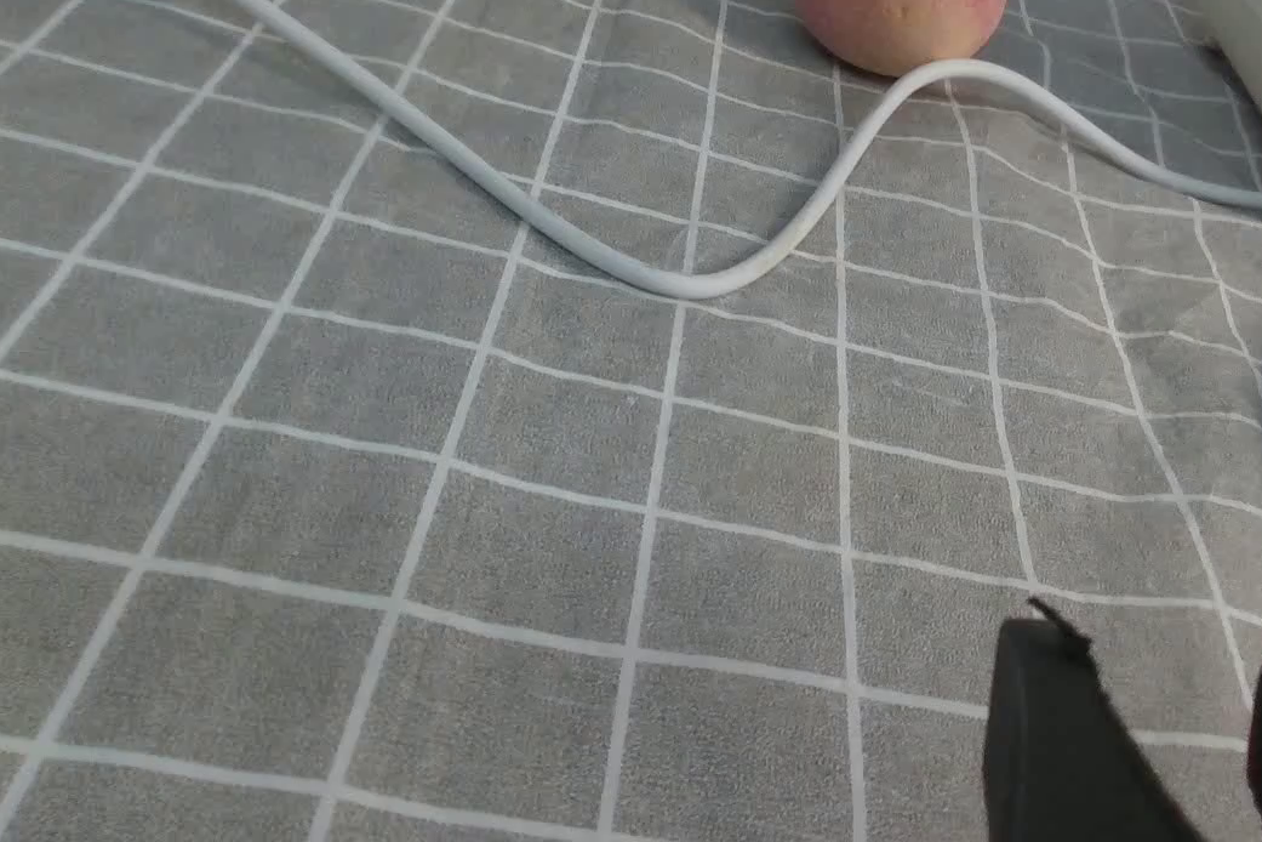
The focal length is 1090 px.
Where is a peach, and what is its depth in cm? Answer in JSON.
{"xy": [896, 18], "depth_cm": 39.8}
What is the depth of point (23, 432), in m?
0.21
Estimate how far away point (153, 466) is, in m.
0.22
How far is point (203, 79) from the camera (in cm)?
30.3
